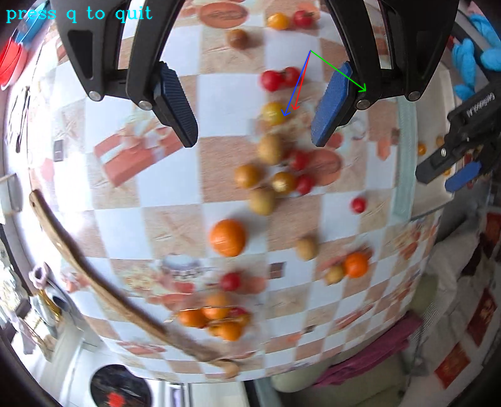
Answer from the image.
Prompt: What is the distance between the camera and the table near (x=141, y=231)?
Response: It's 17.9 cm away.

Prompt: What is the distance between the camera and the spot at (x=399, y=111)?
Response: It's 20.0 cm away.

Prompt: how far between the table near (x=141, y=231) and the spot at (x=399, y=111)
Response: About 36.7 cm.

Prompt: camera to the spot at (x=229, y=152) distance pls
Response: The camera is 17.9 cm from the spot at (x=229, y=152).

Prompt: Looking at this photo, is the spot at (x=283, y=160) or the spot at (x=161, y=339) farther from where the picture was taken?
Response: Looks like the spot at (x=161, y=339).

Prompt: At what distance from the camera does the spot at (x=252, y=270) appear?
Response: Depth: 21.7 cm.

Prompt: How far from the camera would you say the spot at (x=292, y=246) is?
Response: Around 22.0 cm.

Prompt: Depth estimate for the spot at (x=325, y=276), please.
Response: The depth is 24.6 cm.

